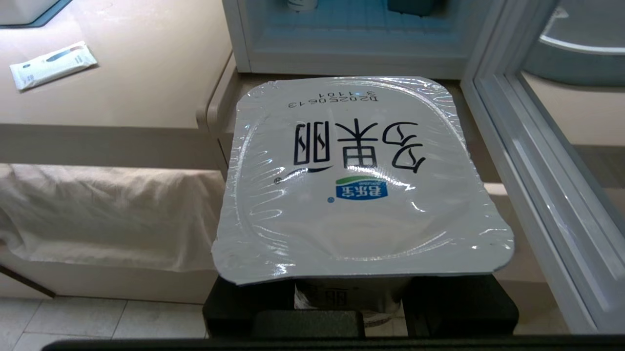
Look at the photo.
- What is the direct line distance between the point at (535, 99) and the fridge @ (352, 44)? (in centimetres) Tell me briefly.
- The actual distance between the point at (535, 99) and the fridge @ (352, 44) is close to 25.3 centimetres.
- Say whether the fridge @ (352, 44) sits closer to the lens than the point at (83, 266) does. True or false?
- True.
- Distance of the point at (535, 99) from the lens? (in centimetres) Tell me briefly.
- Along the camera's viewing axis, the point at (535, 99) is 35.5 centimetres out.
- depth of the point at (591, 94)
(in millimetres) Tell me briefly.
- The z-distance from the camera to the point at (591, 94) is 480 millimetres.
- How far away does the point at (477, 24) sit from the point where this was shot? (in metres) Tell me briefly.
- In camera coordinates, the point at (477, 24) has a depth of 0.416 metres.
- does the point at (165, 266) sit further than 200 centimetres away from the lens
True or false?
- False.
